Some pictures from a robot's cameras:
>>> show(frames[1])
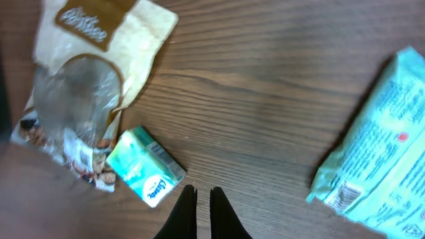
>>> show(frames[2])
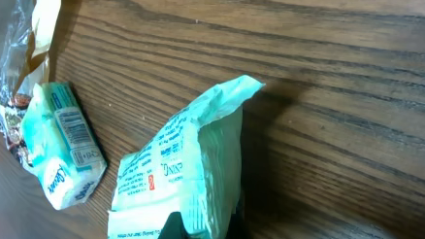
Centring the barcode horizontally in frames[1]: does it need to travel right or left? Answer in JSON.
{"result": "left"}
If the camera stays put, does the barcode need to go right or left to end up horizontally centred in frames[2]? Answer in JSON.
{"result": "right"}
